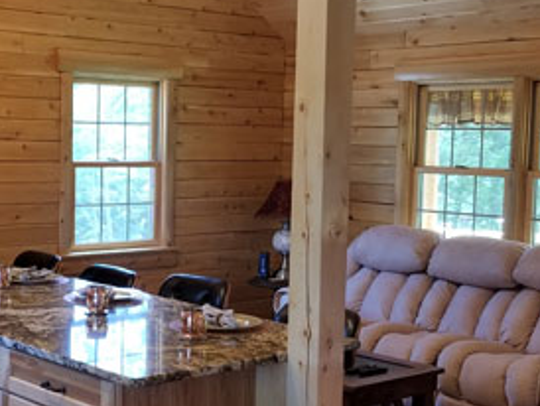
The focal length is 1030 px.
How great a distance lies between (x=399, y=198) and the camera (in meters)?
6.68

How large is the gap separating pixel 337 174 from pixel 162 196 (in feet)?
11.9

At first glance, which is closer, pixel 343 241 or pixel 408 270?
pixel 343 241

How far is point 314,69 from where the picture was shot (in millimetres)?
3102

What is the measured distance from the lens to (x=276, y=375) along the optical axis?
3.29 meters

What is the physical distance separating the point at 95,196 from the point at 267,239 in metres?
1.44

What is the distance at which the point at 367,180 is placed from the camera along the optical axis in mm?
6896

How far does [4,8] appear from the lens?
577 centimetres

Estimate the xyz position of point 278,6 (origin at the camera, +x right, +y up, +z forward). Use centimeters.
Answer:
(5, 132, 696)

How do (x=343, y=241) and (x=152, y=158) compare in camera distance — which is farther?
(x=152, y=158)

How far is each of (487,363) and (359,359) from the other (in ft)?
2.10

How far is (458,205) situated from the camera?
6.53 metres

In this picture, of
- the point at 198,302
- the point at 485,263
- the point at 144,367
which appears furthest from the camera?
the point at 485,263

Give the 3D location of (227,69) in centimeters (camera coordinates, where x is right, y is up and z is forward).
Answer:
(-29, 90, 699)

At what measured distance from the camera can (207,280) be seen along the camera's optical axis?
14.8 feet

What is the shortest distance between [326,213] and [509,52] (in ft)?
10.9

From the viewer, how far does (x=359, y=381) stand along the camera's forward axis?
182 inches

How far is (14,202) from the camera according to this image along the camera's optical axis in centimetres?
588

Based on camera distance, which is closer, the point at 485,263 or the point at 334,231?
the point at 334,231

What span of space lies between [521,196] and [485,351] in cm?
120

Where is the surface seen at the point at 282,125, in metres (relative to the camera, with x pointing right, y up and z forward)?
(0.09, 0.55, 7.36)

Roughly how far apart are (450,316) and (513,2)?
5.84 ft

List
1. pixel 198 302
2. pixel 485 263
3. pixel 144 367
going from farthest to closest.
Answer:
1. pixel 485 263
2. pixel 198 302
3. pixel 144 367
